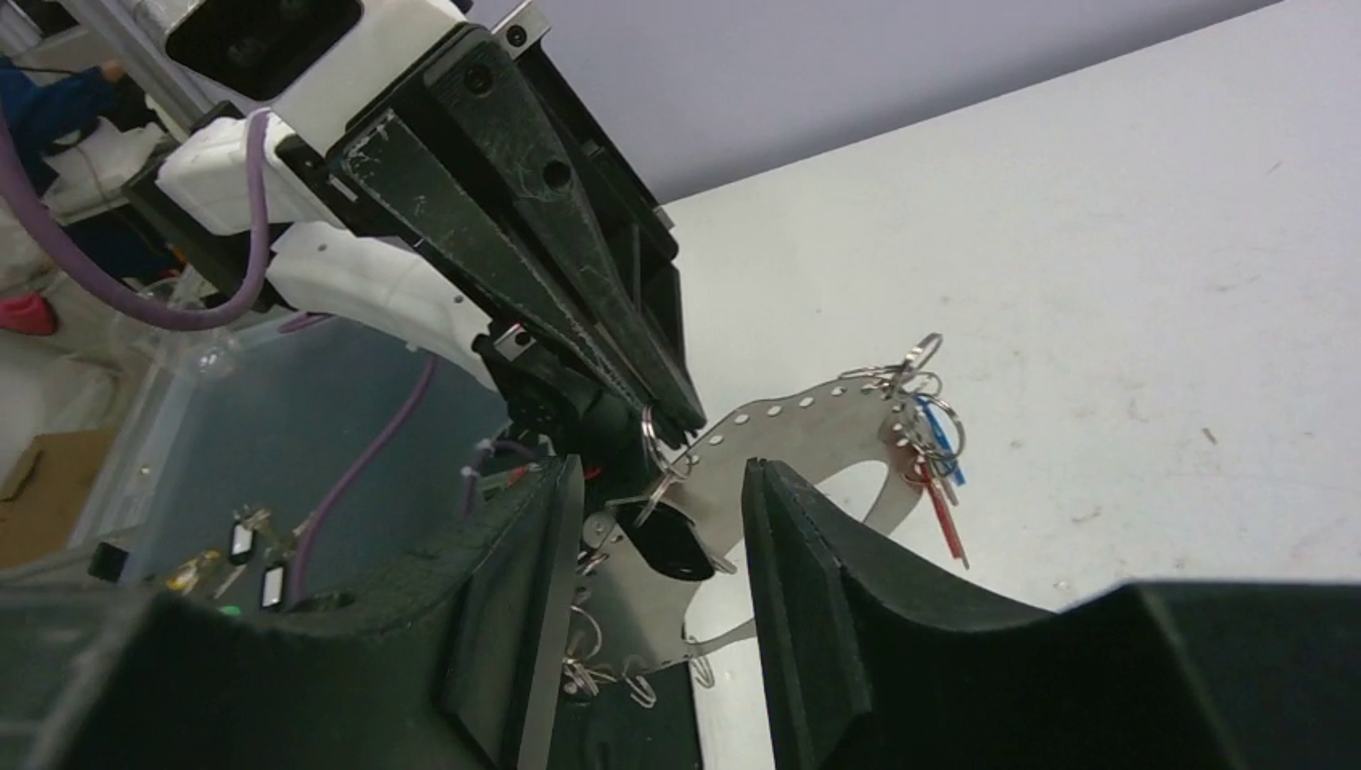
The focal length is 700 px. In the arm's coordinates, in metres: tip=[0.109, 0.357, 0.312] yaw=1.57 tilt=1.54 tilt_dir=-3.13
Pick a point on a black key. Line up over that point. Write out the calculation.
Black key: pixel (673, 543)
Spot straight below the gripper: (832, 751)
Offset right in the picture ≈ -0.019 m
Offset up in the picture ≈ 0.018 m
Picture right, in the arm's axes = (cos(yaw), sin(yaw)) = (cos(1.57), sin(1.57)) = (0.001, 1.000)
Picture up, in the arm's axes = (-sin(yaw), cos(yaw)) = (-1.000, 0.001)
Move = offset right * picture right + offset up * picture up = -0.019 * (0.001, 1.000) + 0.018 * (-1.000, 0.001) = (-0.018, -0.019) m
New position = tip + move = (0.109, 0.357) + (-0.018, -0.019) = (0.091, 0.338) m
Length of the move = sqrt((-0.018)^2 + (-0.019)^2) = 0.026 m
Lined up already (within 0.02 m)? 0.026 >= 0.02, so no
